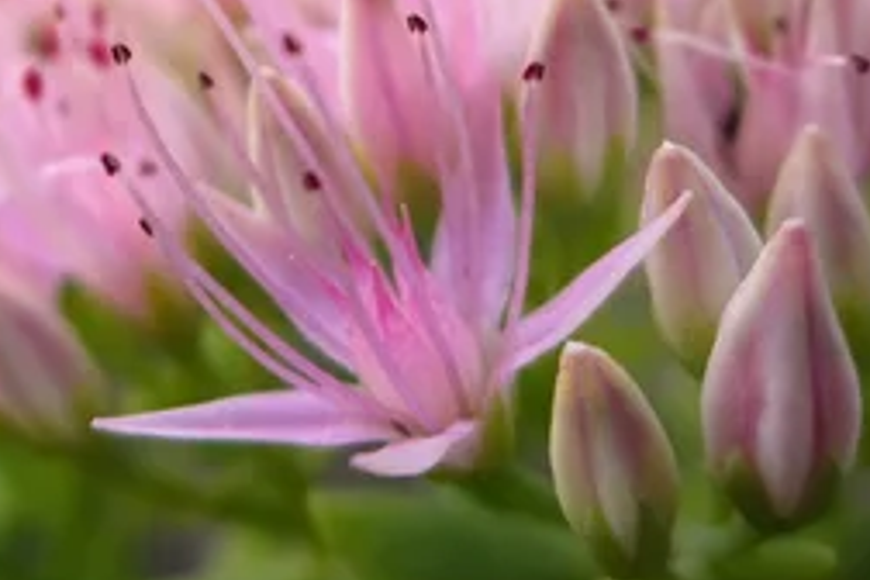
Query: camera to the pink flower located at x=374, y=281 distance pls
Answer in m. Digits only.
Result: 0.073
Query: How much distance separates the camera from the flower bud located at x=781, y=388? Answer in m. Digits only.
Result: 0.071
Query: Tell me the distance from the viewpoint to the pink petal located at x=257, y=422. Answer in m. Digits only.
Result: 0.072
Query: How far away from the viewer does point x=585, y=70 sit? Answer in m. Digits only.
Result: 0.076
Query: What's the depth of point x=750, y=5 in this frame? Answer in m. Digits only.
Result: 0.079
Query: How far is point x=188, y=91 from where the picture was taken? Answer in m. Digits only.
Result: 0.080
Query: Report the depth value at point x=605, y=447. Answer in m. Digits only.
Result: 0.072
